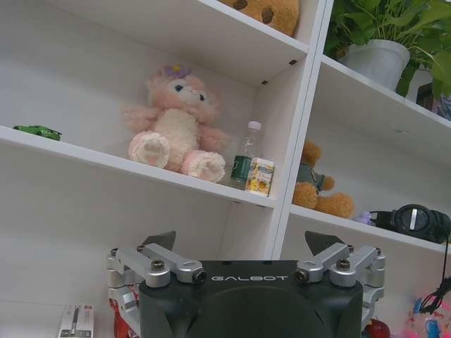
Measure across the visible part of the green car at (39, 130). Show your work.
Actual size ≈ 7.0 cm
Endpoints: (20, 125), (60, 136)
Size in the image = √((60 - 20)² + (136 - 125)²) = 41 px
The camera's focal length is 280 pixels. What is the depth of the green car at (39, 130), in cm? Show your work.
Depth = focal length · actual size / size in the image = 280 · 7.0 / 41 = 47.8 cm
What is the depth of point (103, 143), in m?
0.68
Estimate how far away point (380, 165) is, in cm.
99.7
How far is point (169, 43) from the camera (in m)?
0.69
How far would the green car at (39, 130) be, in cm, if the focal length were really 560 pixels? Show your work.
Depth = focal length · actual size / size in the image = 560 · 7.0 / 41 = 95.6 cm
